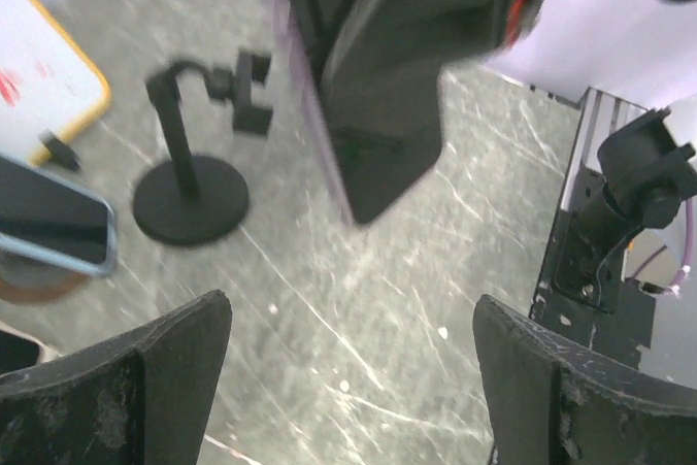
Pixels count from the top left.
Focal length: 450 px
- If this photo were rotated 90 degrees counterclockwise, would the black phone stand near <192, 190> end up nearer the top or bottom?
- Bottom
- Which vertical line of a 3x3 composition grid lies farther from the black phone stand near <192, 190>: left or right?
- Right
